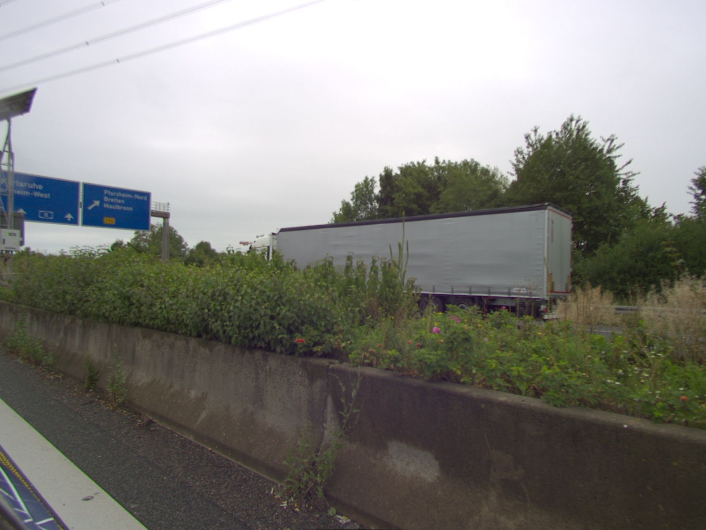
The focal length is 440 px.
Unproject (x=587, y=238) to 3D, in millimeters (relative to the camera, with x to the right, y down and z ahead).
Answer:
(6961, -763, 12958)

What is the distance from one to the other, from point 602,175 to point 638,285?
28.9 feet

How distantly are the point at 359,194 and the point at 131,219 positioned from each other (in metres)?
25.2

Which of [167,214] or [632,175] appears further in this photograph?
[167,214]

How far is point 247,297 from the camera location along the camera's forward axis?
3.95 meters

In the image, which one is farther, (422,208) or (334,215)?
(334,215)

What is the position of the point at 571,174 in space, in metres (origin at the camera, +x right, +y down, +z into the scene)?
(13.06, -5.23, 26.13)

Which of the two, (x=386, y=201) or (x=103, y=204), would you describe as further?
(x=103, y=204)

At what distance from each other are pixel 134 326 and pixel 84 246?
2401mm

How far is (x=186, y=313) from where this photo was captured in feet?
15.2

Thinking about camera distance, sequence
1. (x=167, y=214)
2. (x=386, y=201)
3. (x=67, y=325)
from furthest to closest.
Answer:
(x=167, y=214) → (x=386, y=201) → (x=67, y=325)

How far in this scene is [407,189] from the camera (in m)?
36.0

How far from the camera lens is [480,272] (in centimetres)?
1516

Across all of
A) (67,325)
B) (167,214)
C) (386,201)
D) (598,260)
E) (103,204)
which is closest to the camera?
(67,325)

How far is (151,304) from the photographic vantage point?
4.87 metres

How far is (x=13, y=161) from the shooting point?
15120mm

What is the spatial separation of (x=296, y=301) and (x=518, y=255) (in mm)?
12490

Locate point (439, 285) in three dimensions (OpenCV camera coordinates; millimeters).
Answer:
(3201, 729, 16231)

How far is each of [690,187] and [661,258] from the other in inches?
416

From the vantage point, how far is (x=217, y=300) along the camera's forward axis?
428 centimetres

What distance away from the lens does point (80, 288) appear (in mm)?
6407

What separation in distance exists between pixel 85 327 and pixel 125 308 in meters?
1.36

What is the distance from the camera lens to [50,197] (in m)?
42.0
